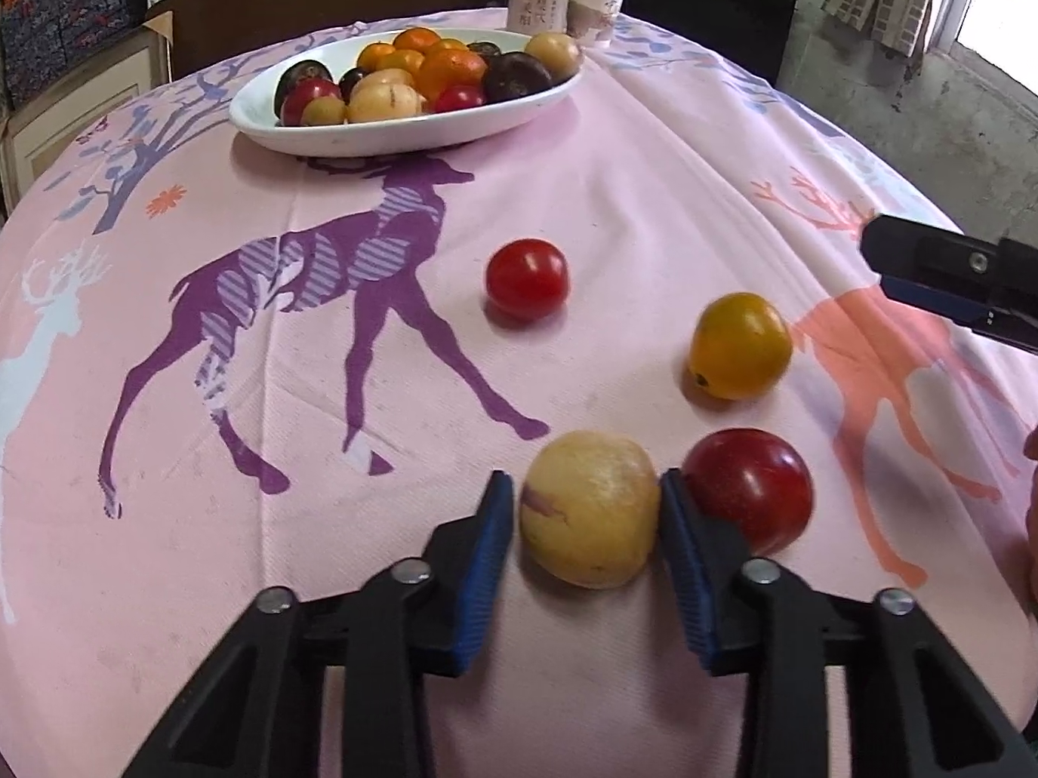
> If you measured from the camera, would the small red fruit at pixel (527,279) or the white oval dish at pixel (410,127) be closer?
The small red fruit
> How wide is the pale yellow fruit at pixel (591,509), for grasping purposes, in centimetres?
About 3.1 centimetres
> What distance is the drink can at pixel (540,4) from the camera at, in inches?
About 14.6 inches
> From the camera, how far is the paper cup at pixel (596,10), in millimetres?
About 402 millimetres
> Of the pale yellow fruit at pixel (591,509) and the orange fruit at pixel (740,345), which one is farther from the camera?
The orange fruit
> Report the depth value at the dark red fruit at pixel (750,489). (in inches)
About 4.0 inches
